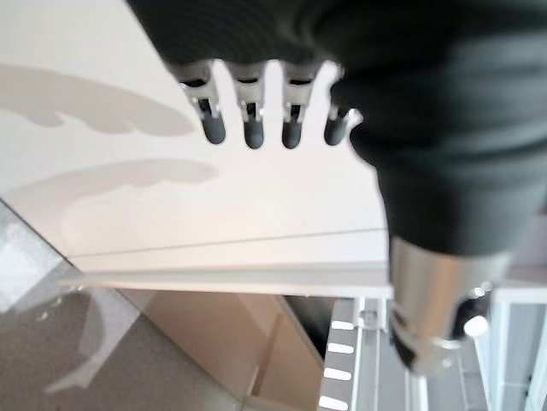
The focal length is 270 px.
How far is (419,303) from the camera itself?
7.9 cm

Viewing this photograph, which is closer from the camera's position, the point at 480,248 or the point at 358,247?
the point at 480,248

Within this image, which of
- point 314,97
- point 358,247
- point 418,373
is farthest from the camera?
point 358,247

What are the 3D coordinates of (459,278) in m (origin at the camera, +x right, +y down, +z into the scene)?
(0.045, 0.015, 0.067)

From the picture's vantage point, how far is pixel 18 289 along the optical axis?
588 millimetres

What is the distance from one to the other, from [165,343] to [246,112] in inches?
35.73

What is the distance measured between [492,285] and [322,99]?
0.176 m

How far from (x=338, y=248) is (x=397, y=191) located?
26.0cm

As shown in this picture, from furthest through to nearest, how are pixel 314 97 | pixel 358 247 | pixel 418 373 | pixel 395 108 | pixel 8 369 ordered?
pixel 8 369 > pixel 358 247 > pixel 314 97 > pixel 418 373 > pixel 395 108

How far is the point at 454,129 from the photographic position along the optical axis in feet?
0.162

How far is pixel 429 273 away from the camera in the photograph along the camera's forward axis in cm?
7.0

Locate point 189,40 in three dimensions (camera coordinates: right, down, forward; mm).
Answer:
(-25, -49, 74)

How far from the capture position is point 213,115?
14.8 centimetres

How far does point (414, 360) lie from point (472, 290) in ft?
0.138

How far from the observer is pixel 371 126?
0.197ft

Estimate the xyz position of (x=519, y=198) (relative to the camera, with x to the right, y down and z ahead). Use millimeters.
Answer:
(49, -5, 54)

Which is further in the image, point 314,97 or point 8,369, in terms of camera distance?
point 8,369

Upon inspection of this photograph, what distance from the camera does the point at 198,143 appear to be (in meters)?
0.278

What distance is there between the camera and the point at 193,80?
4.54 inches

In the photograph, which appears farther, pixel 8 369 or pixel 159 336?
pixel 159 336

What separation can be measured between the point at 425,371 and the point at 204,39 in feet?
0.428

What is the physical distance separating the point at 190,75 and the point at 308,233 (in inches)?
9.10

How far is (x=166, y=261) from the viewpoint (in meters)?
0.505
